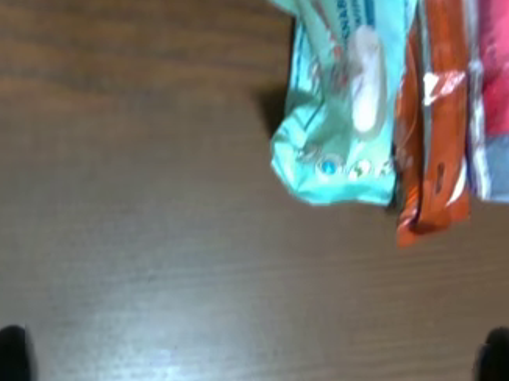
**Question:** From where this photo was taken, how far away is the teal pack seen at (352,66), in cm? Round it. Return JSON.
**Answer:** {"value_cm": 20}

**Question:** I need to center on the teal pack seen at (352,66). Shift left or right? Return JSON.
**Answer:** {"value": "right"}

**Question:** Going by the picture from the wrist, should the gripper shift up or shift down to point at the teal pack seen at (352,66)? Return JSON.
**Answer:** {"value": "up"}

